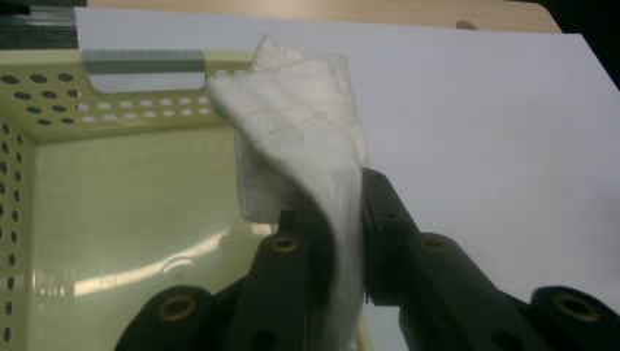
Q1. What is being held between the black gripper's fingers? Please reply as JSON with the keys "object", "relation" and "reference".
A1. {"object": "white cloth", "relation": "between", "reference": "black gripper fingers"}

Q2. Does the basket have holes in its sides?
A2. Yes, round and oval ones.

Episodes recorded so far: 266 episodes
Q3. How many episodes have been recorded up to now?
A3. So far, 266 episodes have been recorded.

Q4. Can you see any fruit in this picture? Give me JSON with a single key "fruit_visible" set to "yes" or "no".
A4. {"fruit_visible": "no"}

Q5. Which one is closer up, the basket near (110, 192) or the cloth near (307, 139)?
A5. the cloth

